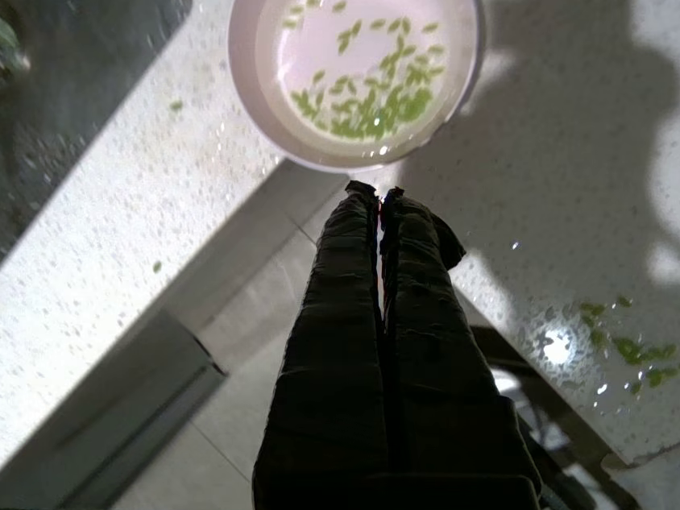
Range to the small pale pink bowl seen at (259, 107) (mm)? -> 302
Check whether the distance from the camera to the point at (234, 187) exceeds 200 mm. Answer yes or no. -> Yes.
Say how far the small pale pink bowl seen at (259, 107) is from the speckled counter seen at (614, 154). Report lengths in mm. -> 193
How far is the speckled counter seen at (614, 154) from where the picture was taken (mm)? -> 273
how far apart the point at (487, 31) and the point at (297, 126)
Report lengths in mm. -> 115
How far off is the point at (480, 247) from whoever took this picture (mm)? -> 299
